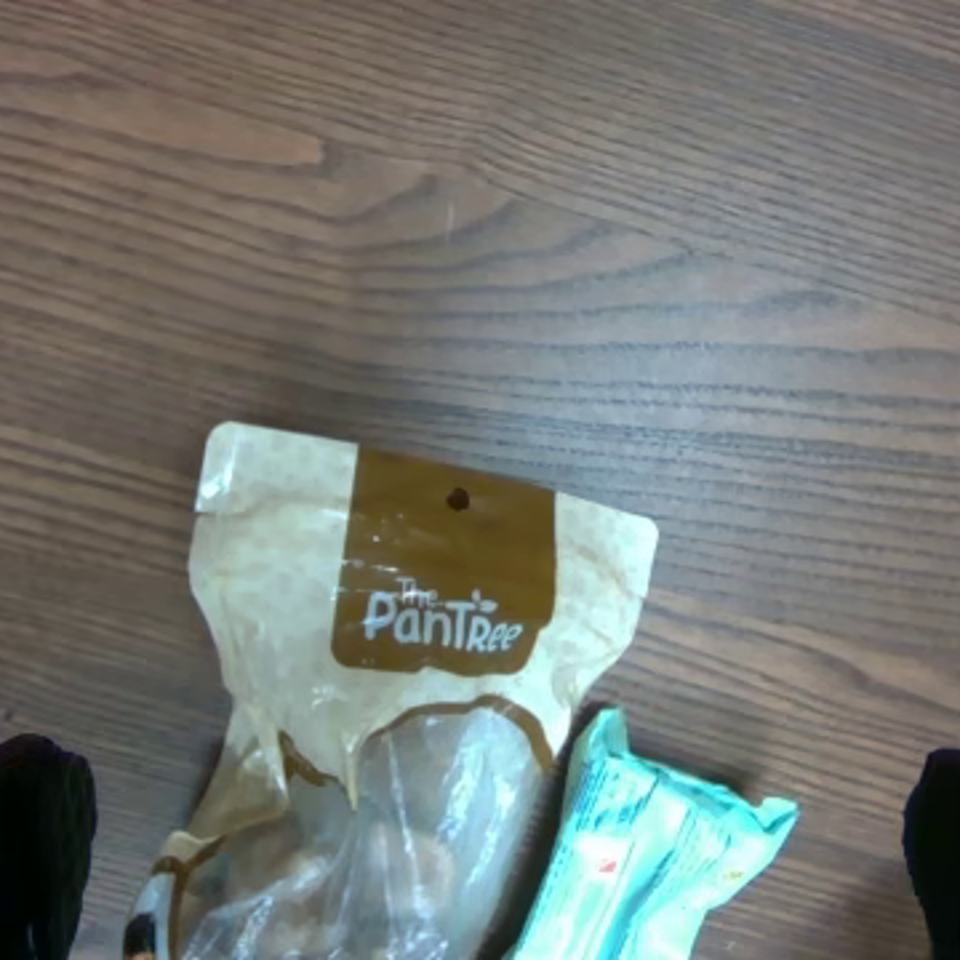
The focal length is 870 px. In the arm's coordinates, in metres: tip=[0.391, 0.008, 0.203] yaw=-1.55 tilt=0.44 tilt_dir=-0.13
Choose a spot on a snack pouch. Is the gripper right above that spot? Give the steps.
Snack pouch: pixel (420, 588)
Going straight down, the gripper lands at: (447, 587)
Error right in the image ≈ -0.008 m
Error up in the image ≈ 0.000 m
Image right, in the arm's axes = (cos(yaw), sin(yaw)) = (cos(-1.55), sin(-1.55)) = (0.021, -1.000)
Image up, in the arm's axes = (-sin(yaw), cos(yaw)) = (1.000, 0.021)
Move = error right * image right + error up * image up = -0.008 * (0.021, -1.000) + 0.000 * (1.000, 0.021) = (0.000, 0.008) m
Target = tip + move = (0.391, 0.008) + (0.000, 0.008) = (0.391, 0.016) m
Length of the move = sqrt(0.000^2 + 0.008^2) = 0.008 m
Lined up (within 0.02 m)? 0.008 < 0.02, so yes
